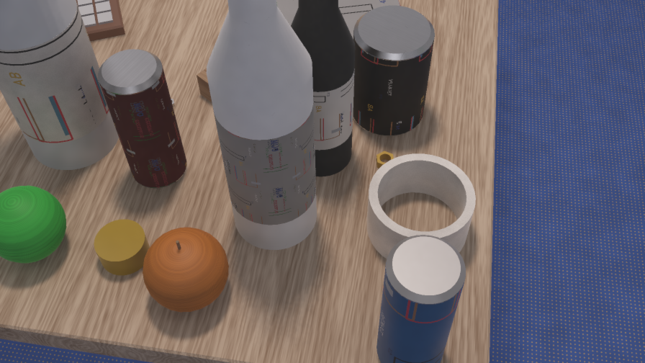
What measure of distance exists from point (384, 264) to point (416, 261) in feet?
0.510

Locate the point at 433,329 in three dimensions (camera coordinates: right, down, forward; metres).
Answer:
(0.076, 0.101, 0.492)

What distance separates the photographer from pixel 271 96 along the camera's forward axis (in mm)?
490

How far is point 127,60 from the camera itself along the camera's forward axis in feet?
1.957

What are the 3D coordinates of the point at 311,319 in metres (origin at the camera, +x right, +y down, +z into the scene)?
(-0.009, 0.115, 0.598)

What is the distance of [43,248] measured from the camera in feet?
1.980

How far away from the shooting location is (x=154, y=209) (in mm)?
668

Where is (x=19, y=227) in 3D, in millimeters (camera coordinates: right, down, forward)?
(-248, 38, 587)

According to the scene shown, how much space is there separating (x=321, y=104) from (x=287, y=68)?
0.124 m

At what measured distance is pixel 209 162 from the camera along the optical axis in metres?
0.702

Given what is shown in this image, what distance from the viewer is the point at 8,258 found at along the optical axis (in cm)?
60.3

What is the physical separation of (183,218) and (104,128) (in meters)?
0.121

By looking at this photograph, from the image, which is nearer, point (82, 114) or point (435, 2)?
point (82, 114)

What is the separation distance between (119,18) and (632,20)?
5.797 feet

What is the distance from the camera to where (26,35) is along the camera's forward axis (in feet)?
1.861

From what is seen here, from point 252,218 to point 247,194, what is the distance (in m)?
0.035

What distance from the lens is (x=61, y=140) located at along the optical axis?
66.3 centimetres

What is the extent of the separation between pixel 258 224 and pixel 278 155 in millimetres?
95

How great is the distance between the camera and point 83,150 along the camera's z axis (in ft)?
2.240

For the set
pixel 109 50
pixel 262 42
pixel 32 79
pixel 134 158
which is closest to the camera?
pixel 262 42

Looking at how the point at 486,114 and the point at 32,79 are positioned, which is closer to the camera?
the point at 32,79

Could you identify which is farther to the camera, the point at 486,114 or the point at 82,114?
the point at 486,114

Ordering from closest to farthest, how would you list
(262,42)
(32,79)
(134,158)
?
(262,42)
(32,79)
(134,158)
